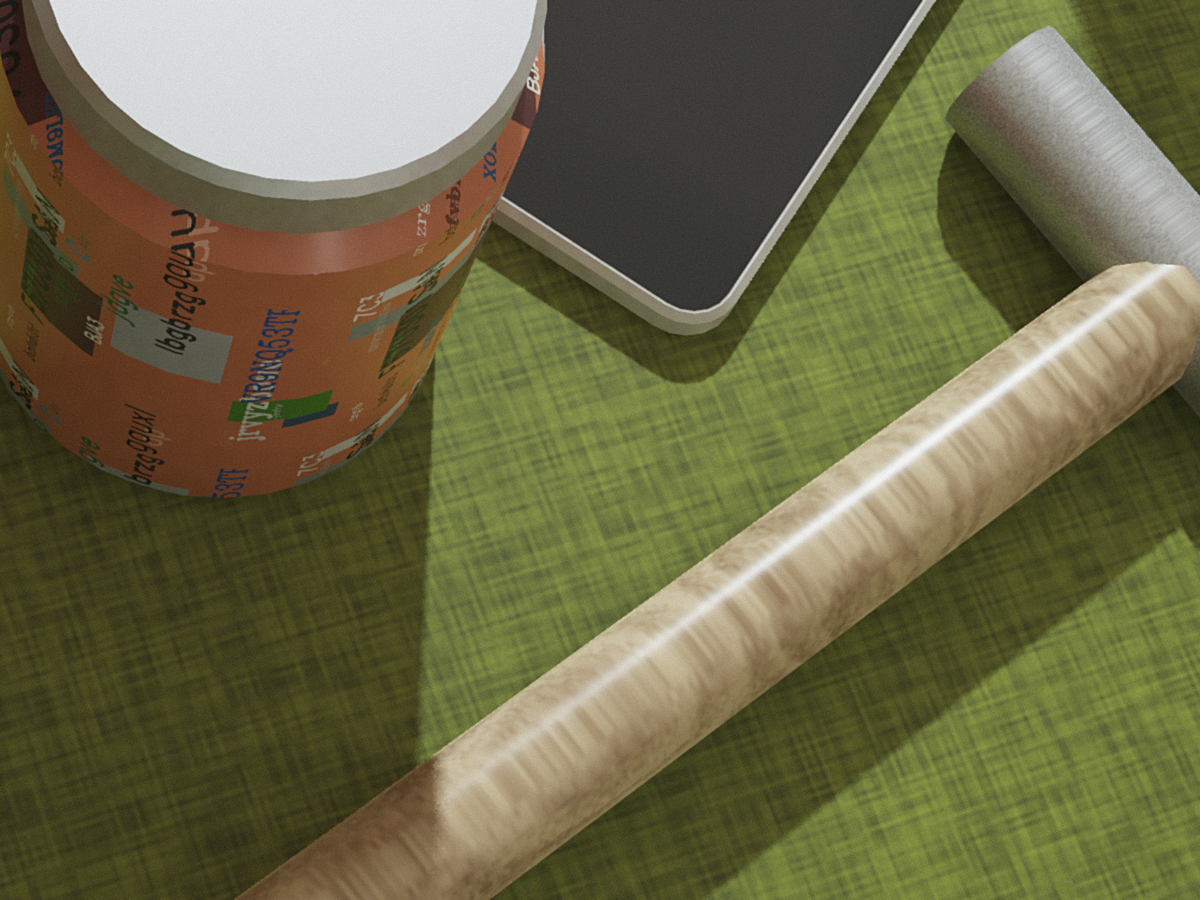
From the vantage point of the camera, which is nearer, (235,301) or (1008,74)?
(235,301)

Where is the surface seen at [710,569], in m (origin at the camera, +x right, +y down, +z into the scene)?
(0.019, 0.021, 0.555)

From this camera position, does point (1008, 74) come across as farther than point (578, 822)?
Yes

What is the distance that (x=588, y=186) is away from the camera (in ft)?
1.946

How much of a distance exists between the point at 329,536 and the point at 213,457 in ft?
0.110

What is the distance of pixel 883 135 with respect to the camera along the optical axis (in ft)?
2.037

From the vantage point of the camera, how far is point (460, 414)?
0.579 m

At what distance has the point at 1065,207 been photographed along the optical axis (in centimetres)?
60.1

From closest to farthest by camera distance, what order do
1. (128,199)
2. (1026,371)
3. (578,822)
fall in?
1. (128,199)
2. (578,822)
3. (1026,371)

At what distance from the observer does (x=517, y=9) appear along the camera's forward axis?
47.7 centimetres

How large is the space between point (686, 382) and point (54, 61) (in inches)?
6.56

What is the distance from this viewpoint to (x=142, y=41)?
1.513ft

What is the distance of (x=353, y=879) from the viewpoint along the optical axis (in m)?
0.516

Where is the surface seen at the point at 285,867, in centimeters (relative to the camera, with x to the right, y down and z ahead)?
(-5.1, 6.8, 52.1)

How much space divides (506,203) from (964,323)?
0.299 ft

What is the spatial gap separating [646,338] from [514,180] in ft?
0.124

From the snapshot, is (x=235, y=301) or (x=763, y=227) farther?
(x=763, y=227)

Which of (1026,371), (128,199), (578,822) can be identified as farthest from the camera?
(1026,371)

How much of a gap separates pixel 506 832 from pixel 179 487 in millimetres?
84

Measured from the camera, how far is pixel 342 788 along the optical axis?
54.8 cm

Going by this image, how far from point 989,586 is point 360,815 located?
13.2 cm

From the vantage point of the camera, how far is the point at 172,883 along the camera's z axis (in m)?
0.535

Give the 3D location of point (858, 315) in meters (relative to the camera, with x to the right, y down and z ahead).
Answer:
(0.049, -0.025, 0.605)
